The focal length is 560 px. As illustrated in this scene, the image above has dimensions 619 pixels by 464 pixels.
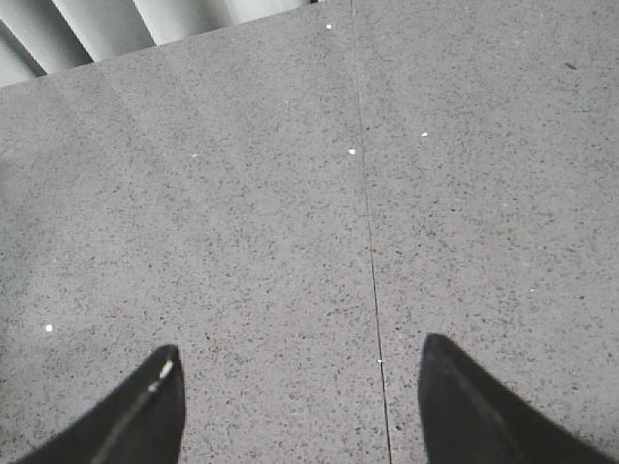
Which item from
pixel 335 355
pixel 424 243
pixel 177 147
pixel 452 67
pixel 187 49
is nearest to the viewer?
pixel 335 355

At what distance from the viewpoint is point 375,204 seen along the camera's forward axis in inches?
16.43

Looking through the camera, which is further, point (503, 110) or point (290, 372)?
point (503, 110)

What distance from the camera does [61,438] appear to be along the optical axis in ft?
0.255

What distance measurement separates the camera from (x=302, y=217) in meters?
0.429

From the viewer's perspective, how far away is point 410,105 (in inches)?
18.52

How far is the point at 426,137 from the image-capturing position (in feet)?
1.454

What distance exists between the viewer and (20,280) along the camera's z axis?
473mm

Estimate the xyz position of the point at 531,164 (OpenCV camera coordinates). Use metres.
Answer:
(0.157, -0.048, 0.400)

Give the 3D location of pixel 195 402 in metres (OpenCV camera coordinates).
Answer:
(-0.073, 0.110, 0.360)

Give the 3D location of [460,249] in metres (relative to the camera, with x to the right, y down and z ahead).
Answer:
(0.101, 0.012, 0.374)

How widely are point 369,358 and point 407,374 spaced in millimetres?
26

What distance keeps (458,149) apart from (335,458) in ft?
0.792

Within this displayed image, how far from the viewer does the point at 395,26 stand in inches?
21.32

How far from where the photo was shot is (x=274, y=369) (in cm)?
35.8

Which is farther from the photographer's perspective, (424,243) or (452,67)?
(452,67)

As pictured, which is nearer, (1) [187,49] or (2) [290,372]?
(2) [290,372]

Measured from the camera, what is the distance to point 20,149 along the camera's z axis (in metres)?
0.594

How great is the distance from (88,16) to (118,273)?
0.354m

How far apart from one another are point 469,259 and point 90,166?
14.67 inches

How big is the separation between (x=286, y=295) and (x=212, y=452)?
0.111m

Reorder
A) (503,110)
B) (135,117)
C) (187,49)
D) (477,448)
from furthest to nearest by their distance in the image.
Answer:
(187,49) → (135,117) → (503,110) → (477,448)

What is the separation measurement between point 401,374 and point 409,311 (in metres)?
0.042
